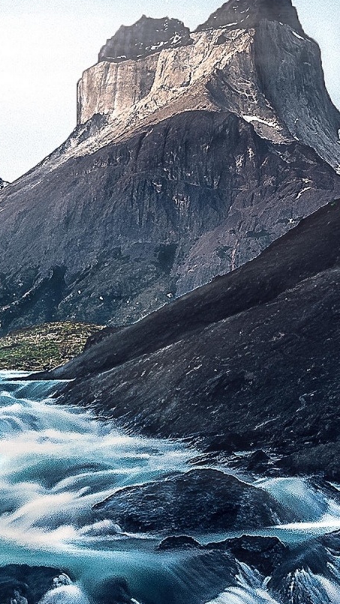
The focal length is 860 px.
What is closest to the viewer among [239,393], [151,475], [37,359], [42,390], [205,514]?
[205,514]

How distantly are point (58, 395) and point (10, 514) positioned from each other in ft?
44.9

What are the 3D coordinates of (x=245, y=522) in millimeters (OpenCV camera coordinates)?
(1539, 4524, 17231)

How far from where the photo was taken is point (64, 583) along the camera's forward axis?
13025 millimetres

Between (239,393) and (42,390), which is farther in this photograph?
(42,390)

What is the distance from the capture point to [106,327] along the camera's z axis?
70292 mm

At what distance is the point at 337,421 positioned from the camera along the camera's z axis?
73.8 ft

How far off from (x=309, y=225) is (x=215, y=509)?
69.3 feet

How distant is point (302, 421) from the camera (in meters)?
23.2

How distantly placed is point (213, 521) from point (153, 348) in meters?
15.9

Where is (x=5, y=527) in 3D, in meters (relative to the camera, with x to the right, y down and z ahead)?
(-3.72, 5.11, 18.99)

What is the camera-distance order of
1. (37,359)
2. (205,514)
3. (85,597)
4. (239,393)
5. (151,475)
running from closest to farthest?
(85,597), (205,514), (151,475), (239,393), (37,359)

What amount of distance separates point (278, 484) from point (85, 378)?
16122mm

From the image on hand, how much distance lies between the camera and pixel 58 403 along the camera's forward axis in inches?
1274

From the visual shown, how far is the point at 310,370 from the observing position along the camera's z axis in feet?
82.3

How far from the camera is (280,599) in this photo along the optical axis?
44.9ft

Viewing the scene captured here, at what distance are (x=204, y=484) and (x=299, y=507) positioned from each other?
2207mm

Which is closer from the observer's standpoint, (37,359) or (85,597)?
(85,597)

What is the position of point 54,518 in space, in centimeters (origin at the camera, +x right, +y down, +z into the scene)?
(-261, 488, 1898)

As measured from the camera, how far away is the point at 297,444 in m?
22.3

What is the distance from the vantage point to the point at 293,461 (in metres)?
20.8

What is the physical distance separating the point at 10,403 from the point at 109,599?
21261 millimetres

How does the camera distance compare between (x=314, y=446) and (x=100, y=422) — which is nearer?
(x=314, y=446)
